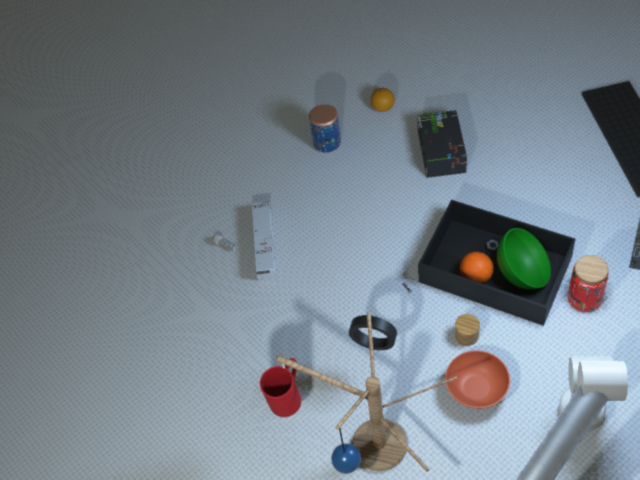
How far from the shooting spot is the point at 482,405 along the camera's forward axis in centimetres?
202.6

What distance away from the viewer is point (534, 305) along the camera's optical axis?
6.863 feet

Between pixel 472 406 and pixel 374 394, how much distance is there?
29.9 centimetres

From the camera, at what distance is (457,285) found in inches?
85.48

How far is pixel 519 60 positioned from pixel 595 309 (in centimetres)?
80.4

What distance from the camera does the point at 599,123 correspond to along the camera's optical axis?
244.8cm

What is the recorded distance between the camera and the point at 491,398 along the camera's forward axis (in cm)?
204.1

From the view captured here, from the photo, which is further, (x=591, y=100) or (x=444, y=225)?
(x=591, y=100)

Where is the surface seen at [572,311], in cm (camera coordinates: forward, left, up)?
(215.3, -56.3, -16.0)

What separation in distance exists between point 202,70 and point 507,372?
1.253 meters

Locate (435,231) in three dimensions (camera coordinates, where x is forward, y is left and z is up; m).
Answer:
(2.225, -0.266, 0.020)

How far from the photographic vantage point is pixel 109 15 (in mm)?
2897

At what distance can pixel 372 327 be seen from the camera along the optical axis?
194.7cm

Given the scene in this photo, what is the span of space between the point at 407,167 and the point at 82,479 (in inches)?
42.41

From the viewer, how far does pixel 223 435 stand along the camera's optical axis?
2060 mm

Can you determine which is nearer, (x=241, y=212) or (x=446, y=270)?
(x=446, y=270)
